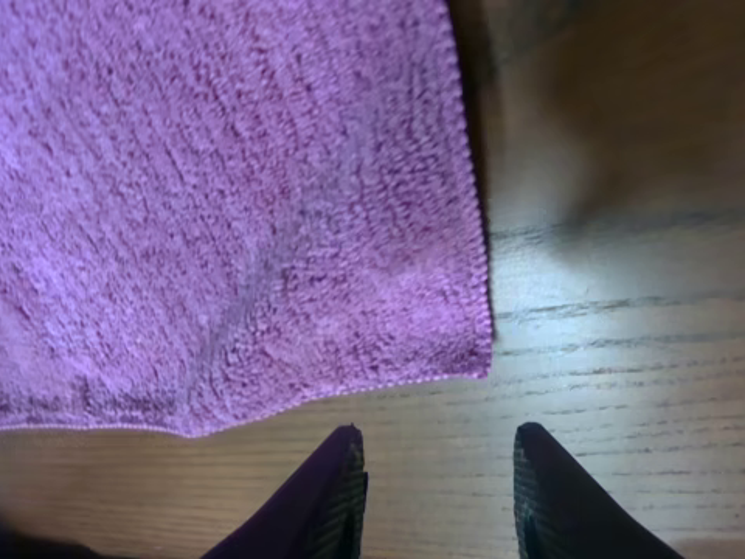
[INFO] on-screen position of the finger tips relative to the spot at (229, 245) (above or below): Below.
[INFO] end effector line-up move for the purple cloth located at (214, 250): Left 6 cm, up 2 cm.
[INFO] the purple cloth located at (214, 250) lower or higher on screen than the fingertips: Higher.
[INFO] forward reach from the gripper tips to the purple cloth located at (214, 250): 6 cm.
